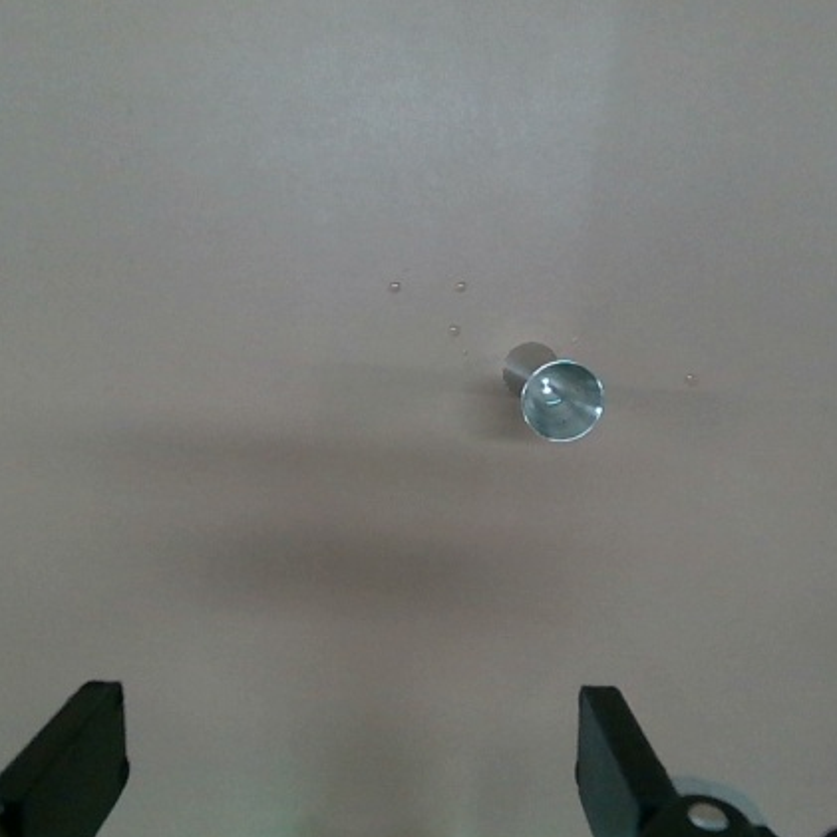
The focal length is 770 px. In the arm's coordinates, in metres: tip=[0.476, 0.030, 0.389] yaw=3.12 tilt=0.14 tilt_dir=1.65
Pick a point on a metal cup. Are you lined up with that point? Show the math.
Metal cup: at (563, 396)
Where the gripper would land: (381, 366)
Error right in the image: about 0.109 m
Error up in the image: about -0.002 m
Image right, in the arm's axes = (cos(yaw), sin(yaw)) = (cos(3.12), sin(3.12)) = (-1.000, 0.022)
Image up, in the arm's axes = (-sin(yaw), cos(yaw)) = (-0.022, -1.000)
Move = error right * image right + error up * image up = 0.109 * (-1.000, 0.022) + (-0.002) * (-0.022, -1.000) = (-0.109, 0.004) m
Goal = tip + move = (0.476, 0.030) + (-0.109, 0.004) = (0.367, 0.034) m
Distance to move = sqrt((-0.109)^2 + 0.004^2) = 0.109 m
Lined up (within 0.02 m)? 0.109 >= 0.02, so no
